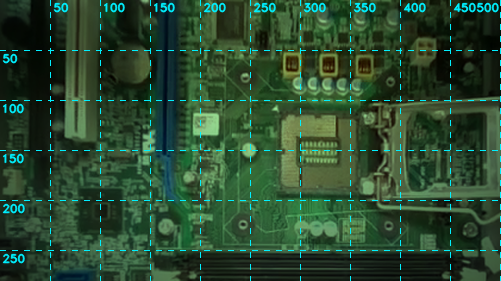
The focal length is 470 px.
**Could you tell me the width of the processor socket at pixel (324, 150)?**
3.9 cm

